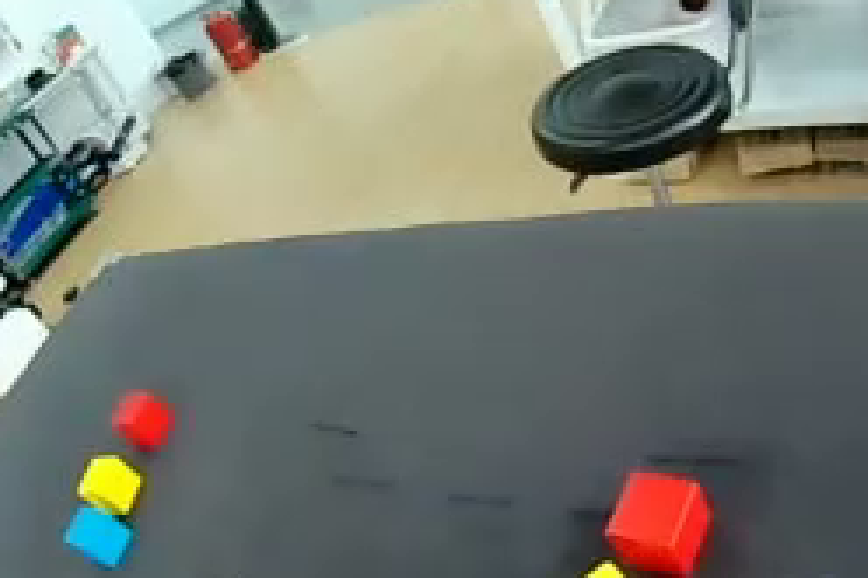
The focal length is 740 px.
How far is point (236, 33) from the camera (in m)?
4.148
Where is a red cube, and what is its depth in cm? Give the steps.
Location: (663, 516)
Endpoints: (642, 569), (678, 478)
Apparent size = √((678 - 642)² + (569 - 478)²) = 98 px
Real size ≈ 4.0 cm
Distance from the camera = focal length · real size / apparent size = 740 · 4.0 / 98 = 30.2 cm
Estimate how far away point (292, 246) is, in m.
0.610
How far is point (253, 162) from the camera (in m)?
2.987
